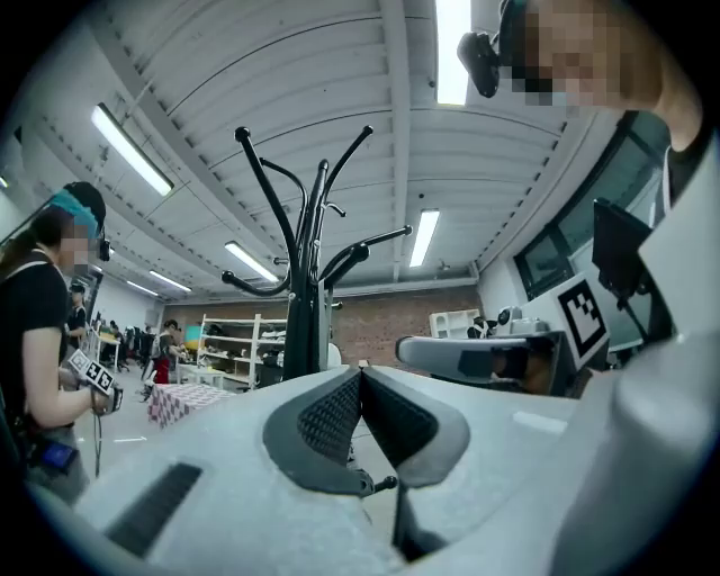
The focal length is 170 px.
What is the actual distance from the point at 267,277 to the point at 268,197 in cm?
307.8

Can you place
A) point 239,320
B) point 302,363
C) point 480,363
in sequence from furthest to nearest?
point 239,320, point 302,363, point 480,363

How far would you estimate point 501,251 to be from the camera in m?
2.579

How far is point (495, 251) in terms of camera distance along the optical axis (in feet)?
8.765

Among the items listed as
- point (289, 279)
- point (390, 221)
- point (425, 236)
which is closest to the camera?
point (289, 279)

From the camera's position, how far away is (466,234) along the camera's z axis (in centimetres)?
250.6

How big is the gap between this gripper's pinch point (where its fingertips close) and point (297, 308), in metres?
0.155

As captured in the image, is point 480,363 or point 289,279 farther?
point 289,279

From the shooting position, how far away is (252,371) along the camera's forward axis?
9.744 feet

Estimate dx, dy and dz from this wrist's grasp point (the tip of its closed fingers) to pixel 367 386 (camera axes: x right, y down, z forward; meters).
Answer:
(-0.004, 0.010, -0.014)

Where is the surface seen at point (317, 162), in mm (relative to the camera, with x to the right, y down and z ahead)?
(-421, -1197, 1418)

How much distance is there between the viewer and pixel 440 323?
3.178 m

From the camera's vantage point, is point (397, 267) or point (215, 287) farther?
point (215, 287)

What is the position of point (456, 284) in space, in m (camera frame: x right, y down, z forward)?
(2.108, -0.026, 3.479)

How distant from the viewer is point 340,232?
243.8 centimetres

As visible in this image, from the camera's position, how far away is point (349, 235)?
2514 millimetres

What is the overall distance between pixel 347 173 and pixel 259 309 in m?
3.979

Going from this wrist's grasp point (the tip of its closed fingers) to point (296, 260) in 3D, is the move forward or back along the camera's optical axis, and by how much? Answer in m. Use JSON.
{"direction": "forward", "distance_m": 0.139}

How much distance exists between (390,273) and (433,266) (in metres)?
0.938

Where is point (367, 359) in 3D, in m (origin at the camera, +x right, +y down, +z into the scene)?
(0.129, 1.546, 3.357)

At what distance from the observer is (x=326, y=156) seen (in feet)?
4.491

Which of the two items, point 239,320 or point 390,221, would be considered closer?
point 390,221

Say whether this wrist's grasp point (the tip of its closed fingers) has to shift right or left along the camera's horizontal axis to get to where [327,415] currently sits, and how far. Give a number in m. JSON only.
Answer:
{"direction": "left", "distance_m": 0.024}

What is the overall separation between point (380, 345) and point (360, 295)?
1.214 meters

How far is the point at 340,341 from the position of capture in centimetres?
356.1

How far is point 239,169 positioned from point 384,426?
2.216 m

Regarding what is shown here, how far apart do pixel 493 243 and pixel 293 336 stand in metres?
3.665
